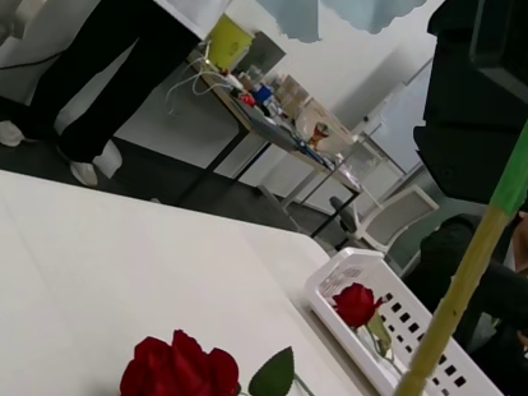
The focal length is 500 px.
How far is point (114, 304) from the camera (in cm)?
47.6
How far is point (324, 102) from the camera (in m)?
3.585
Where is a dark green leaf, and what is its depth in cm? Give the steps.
Location: (276, 378)
Endpoints: (263, 365), (290, 387)
Apparent size = sqrt((290 - 263)**2 + (387 - 365)**2) = 35 px
True size ~ 3.0 cm
Distance from the camera = focal length * true size / apparent size = 500 * 3.0 / 35 = 42.9 cm
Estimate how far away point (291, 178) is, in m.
4.256
